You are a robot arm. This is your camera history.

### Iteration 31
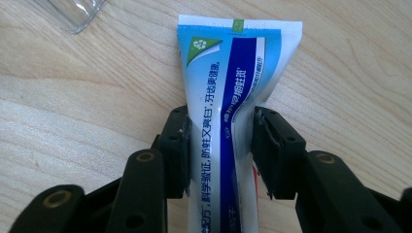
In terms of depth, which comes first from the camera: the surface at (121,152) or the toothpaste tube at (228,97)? toothpaste tube at (228,97)

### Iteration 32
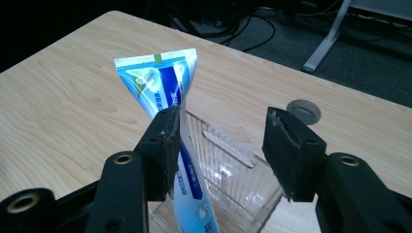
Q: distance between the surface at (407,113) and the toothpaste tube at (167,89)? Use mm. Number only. 355

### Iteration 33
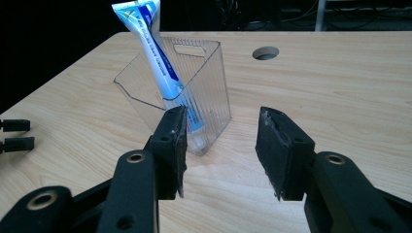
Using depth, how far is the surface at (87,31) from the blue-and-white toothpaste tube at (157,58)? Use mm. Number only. 744
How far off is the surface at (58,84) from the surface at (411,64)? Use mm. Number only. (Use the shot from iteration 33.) 722
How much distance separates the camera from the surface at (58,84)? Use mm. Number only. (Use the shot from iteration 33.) 553
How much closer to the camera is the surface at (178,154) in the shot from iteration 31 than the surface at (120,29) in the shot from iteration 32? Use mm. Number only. 432
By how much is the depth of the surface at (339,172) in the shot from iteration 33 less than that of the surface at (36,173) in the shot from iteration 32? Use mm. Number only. 227
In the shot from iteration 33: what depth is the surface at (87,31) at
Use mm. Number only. 816
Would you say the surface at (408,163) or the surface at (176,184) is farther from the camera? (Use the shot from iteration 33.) surface at (408,163)
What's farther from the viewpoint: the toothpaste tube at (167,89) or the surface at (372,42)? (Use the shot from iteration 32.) surface at (372,42)
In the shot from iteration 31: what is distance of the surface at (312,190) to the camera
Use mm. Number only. 61
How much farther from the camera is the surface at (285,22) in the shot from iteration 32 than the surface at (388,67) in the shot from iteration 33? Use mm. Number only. 1331
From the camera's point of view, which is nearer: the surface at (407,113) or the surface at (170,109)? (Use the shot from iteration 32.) surface at (170,109)
